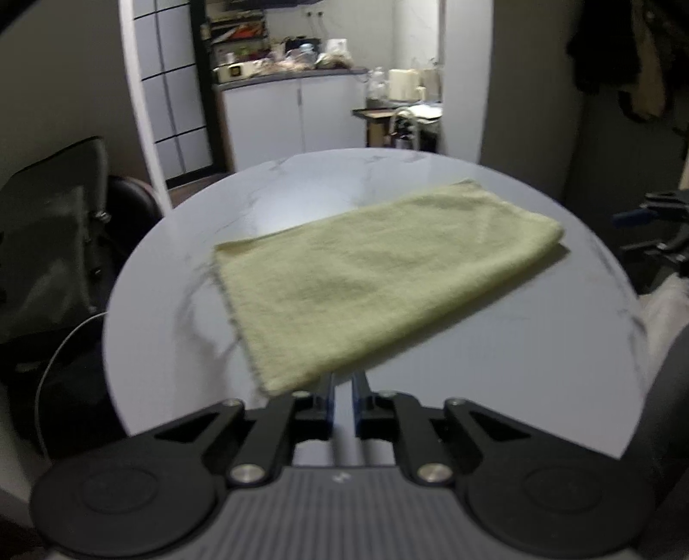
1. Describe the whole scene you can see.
A folded yellow-green cloth lies on a round white table with grey veining, just beyond my gripper. Behind the table is a kitchen area with white cabinets and a cluttered counter. Dark items sit at the left side, and dark clothing seems to hang in the upper right.
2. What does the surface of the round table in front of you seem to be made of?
It seems to be white marble or a marble-patterned material with grey veins.
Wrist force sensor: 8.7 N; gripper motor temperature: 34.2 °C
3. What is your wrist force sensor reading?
My wrist force sensor reads 8.7 N.
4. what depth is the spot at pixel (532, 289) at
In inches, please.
Estimated at 9.4 inches.
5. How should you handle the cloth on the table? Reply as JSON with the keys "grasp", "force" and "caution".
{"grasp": "pinch an edge or corner between the fingertips", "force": "light but firm enough to stop it slipping", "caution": "lift slowly so the folds stay in place and avoid scraping the table"}
